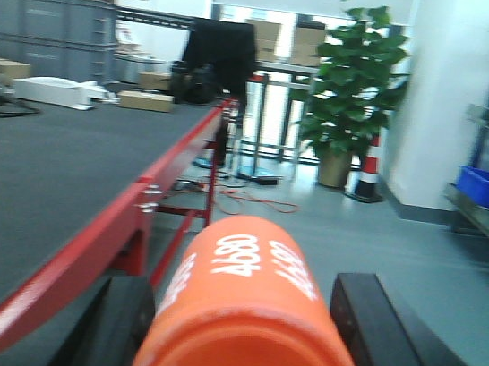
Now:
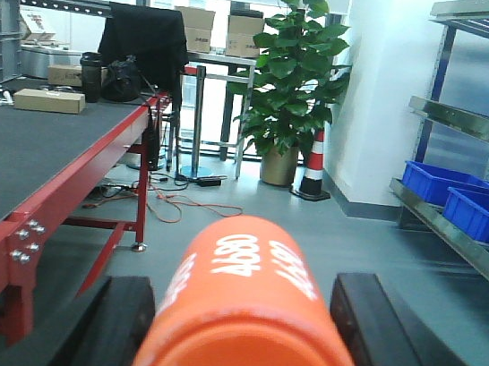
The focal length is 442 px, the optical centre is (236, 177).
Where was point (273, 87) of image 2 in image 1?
[333, 94]
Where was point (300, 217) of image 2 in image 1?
[352, 218]
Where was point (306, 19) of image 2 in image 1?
[368, 30]
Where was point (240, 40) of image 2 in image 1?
[303, 50]
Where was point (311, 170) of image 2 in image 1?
[365, 173]
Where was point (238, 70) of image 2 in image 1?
[300, 77]
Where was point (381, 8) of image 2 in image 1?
[442, 20]
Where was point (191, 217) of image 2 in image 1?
[250, 211]
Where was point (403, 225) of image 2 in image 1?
[456, 229]
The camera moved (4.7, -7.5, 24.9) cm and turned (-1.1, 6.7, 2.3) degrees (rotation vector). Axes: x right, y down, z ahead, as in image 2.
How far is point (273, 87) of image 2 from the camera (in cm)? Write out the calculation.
Same point in image 1: (333, 94)
Lens distortion: small
Without the rotation = (333, 94) rotated by (1.1, -6.7, -2.3) degrees = (277, 84)
Parallax in x = 277 - 273 = 4 px, too small to triangulate
Depth ≈ 309.8 cm
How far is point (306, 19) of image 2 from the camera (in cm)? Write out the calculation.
Same point in image 1: (368, 30)
Lens distortion: small
Without the rotation = (368, 30) rotated by (1.1, -6.7, -2.3) degrees = (308, 21)
Parallax in x = 308 - 306 = 2 px, too small to triangulate
Depth ≈ 304.3 cm
